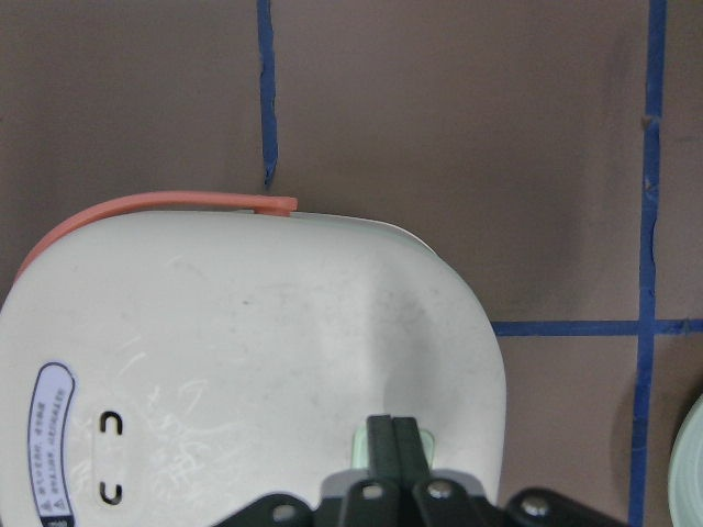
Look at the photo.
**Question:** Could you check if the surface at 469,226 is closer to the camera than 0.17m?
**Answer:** nope

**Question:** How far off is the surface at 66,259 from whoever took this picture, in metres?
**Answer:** 0.170m

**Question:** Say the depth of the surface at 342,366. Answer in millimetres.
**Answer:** 161mm

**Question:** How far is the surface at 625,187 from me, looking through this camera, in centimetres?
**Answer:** 32.3cm

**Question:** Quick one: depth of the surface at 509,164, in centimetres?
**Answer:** 32.7cm

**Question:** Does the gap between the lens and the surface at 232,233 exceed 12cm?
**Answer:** yep

